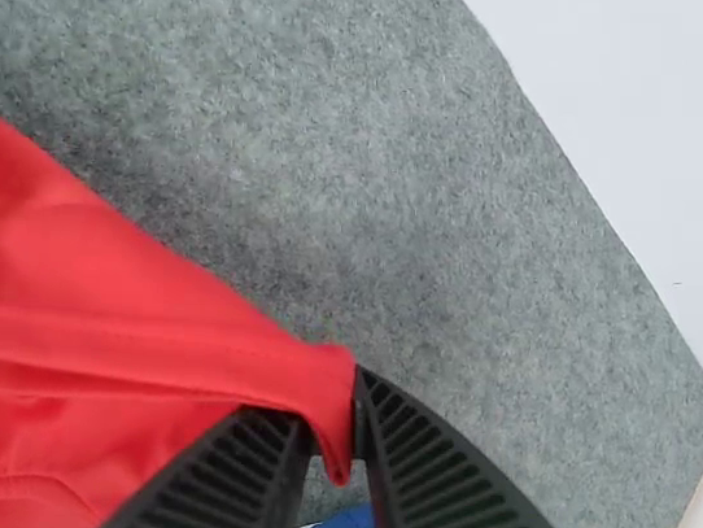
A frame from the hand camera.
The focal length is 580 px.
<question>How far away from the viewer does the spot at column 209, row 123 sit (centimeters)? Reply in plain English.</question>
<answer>From the viewpoint of this photo, the spot at column 209, row 123 is 29.0 cm away.</answer>
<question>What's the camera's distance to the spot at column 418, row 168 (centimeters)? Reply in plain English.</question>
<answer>Looking through the camera, the spot at column 418, row 168 is about 34.7 cm away.</answer>
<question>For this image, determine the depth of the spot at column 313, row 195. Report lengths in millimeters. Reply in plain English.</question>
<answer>The distance from the camera to the spot at column 313, row 195 is 316 mm.</answer>
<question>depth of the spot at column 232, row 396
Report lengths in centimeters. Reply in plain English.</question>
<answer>The depth of the spot at column 232, row 396 is 12.1 cm.</answer>
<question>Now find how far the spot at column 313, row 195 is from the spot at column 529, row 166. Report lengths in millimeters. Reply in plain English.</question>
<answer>The estimated distance from the spot at column 313, row 195 to the spot at column 529, row 166 is 161 mm.</answer>
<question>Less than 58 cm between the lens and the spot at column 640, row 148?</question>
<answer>Yes.</answer>
